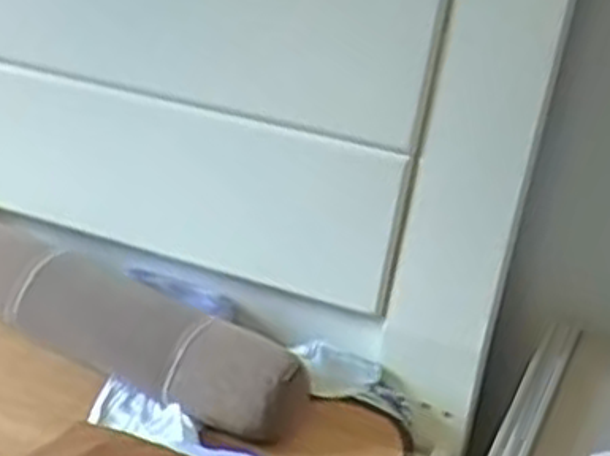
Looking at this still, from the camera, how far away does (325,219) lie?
1213 millimetres

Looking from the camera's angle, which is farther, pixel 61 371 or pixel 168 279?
pixel 168 279

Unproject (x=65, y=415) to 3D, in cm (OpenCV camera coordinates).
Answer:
(-26.7, 21.0, 114.2)

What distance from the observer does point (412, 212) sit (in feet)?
3.932

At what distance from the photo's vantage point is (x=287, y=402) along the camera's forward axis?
3.661ft

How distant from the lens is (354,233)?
1.212 meters

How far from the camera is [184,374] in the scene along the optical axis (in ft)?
3.624

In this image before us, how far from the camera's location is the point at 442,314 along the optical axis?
118.8 centimetres

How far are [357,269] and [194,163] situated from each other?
23.5 cm

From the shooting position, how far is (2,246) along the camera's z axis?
131.3cm

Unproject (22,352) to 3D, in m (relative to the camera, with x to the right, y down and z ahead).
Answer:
(-0.342, 0.151, 1.240)

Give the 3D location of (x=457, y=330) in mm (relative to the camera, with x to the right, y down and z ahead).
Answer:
(171, 117, 1199)

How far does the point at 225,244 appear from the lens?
49.97 inches

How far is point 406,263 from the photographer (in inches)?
46.33

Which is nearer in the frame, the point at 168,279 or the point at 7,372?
the point at 7,372

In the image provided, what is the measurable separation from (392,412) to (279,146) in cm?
33.1

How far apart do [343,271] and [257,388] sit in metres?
0.195

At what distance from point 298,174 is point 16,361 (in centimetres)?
40.4

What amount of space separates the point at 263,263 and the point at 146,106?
0.234 meters

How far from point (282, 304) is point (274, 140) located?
0.214 m
